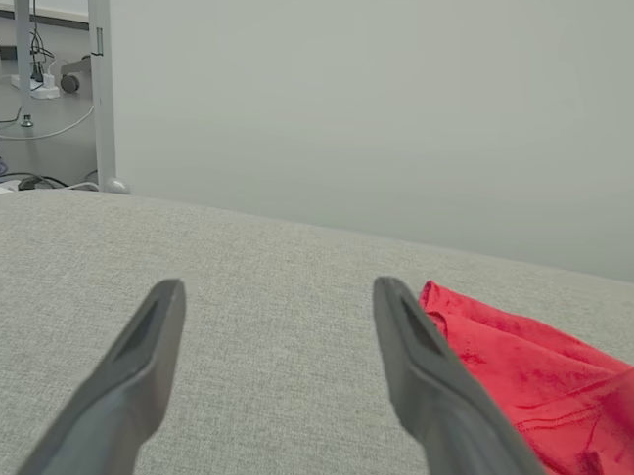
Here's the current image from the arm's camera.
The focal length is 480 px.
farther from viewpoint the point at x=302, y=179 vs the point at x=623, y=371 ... point at x=302, y=179
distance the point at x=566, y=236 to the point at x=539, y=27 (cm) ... 28
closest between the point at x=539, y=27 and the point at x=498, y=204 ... point at x=539, y=27
